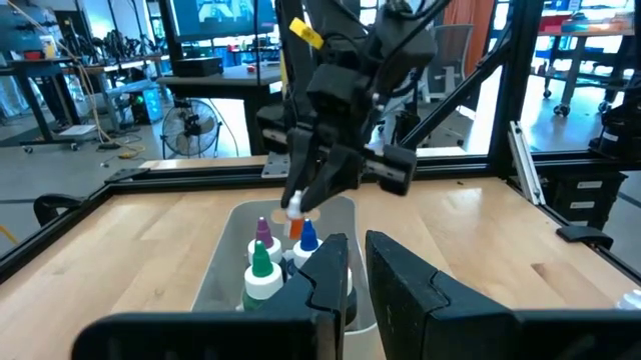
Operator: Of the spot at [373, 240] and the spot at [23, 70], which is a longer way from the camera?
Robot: The spot at [23, 70]
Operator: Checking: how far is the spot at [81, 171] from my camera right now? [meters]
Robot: About 2.883 metres
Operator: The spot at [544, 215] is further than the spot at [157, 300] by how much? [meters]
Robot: About 0.126 metres
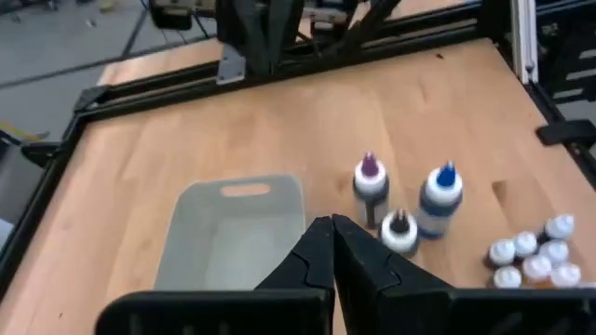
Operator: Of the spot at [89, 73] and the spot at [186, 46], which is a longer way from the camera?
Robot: The spot at [89, 73]
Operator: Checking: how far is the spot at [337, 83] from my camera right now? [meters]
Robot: About 0.467 metres
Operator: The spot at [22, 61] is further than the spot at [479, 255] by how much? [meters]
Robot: About 2.251 metres
